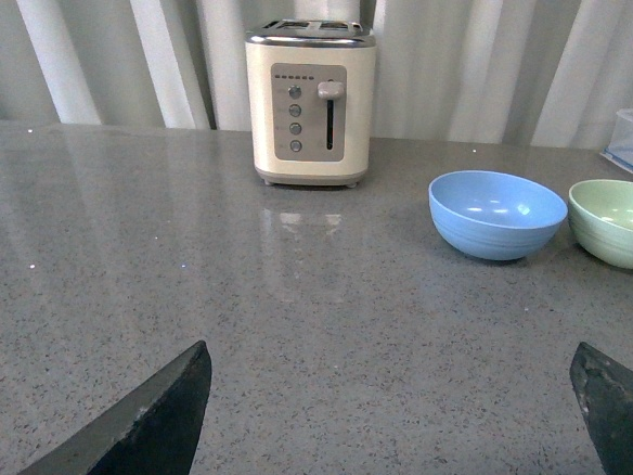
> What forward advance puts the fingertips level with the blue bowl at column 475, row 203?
382 mm.
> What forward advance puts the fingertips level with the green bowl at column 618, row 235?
276 mm.
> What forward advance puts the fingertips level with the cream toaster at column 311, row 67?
441 mm.
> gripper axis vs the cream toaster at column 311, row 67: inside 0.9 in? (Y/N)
N.
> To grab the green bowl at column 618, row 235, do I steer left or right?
Right.
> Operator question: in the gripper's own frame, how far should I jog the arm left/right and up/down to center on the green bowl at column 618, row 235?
240 mm to the right / 102 mm down.
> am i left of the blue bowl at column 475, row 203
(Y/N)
Y.
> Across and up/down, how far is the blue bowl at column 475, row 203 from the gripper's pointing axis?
137 mm to the right / 113 mm down.
